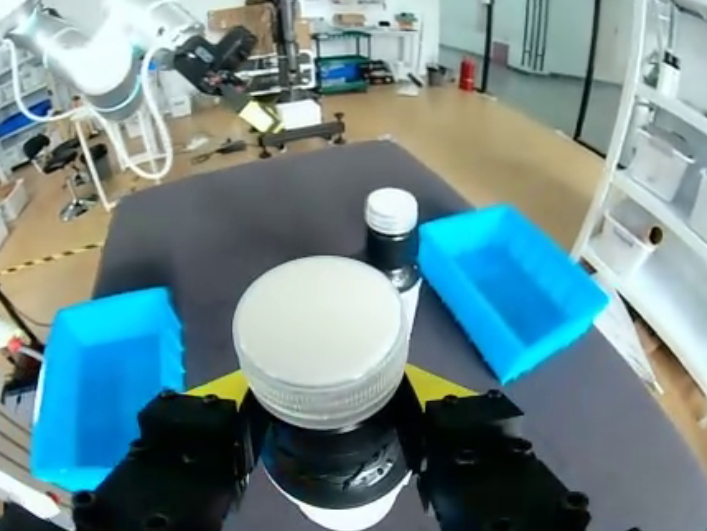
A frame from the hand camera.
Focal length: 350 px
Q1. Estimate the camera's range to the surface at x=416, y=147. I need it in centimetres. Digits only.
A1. 259.8

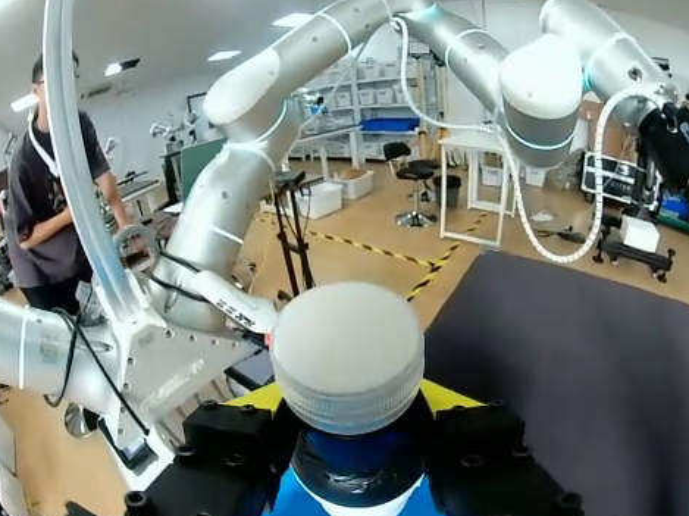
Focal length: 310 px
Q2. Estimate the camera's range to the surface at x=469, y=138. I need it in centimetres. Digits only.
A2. 195.4

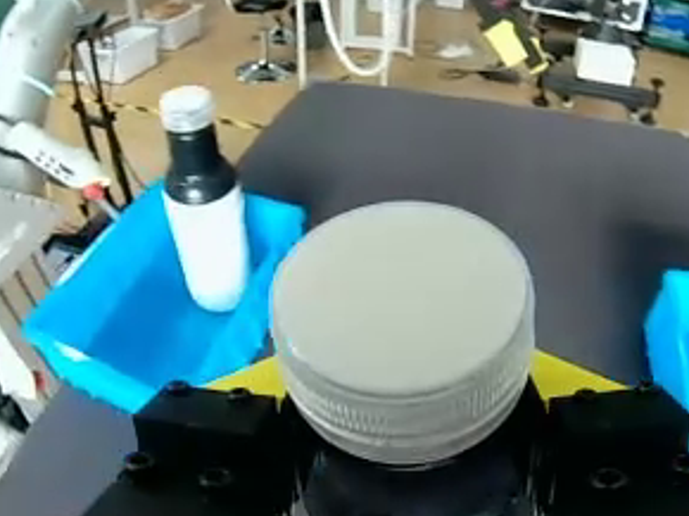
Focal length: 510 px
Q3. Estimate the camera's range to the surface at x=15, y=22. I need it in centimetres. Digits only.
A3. 55.6

